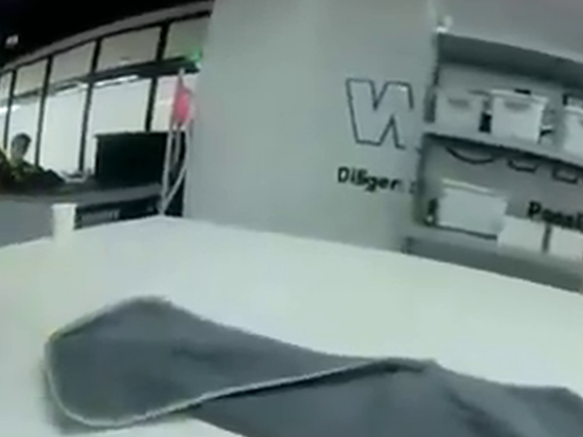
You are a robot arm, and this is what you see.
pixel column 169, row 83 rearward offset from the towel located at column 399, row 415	3.68m.
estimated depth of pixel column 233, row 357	0.40m.
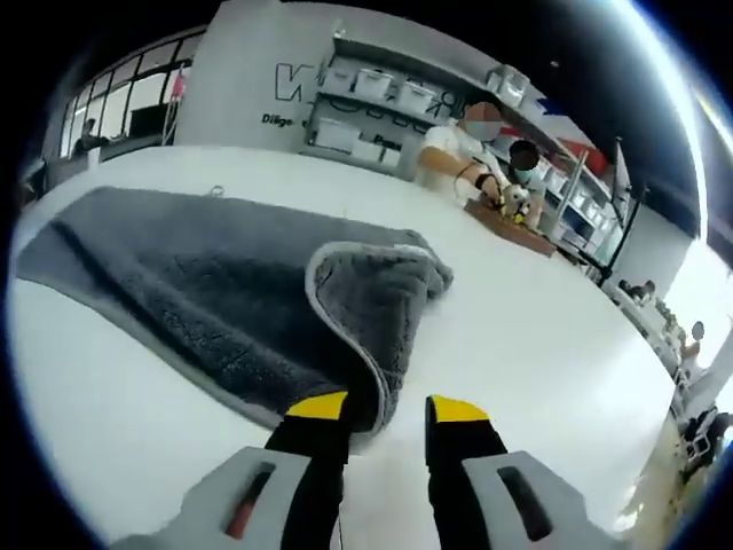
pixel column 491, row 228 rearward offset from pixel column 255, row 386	0.61m.
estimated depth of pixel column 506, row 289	0.35m.
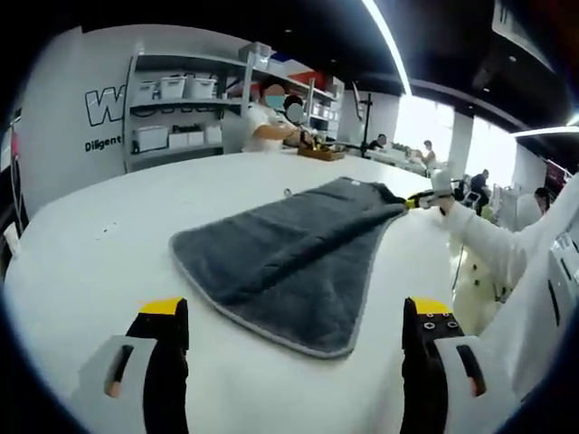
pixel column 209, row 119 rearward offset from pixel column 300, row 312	2.25m.
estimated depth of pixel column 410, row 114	4.49m.
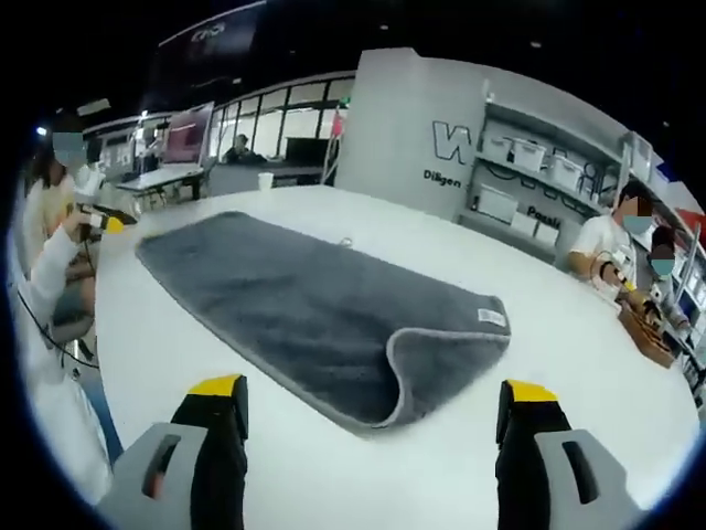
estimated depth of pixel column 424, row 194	2.65m.
